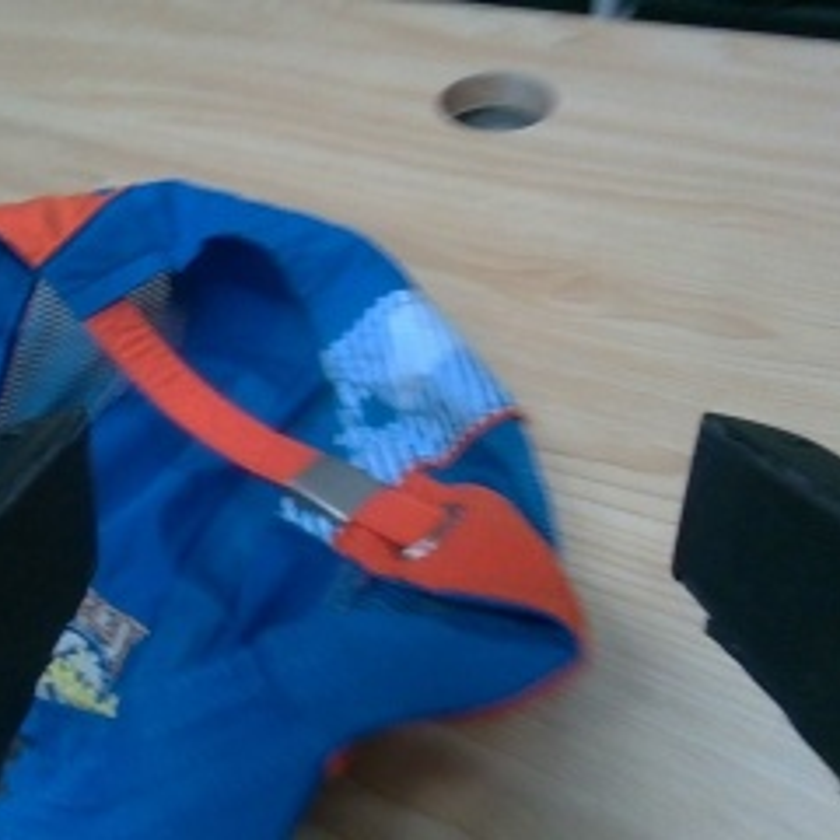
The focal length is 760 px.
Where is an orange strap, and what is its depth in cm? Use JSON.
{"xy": [439, 533], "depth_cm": 17.5}
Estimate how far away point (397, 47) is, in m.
0.373
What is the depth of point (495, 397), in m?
0.190
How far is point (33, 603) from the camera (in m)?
0.078
